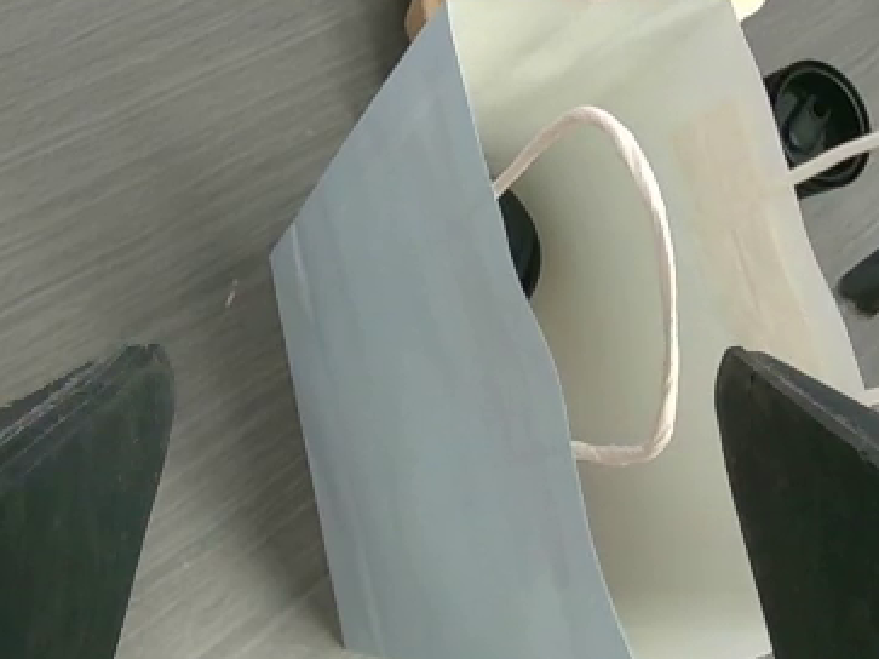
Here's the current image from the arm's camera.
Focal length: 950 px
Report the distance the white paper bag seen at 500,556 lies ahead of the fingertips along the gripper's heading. 4 cm
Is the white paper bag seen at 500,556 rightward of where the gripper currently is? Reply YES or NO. YES
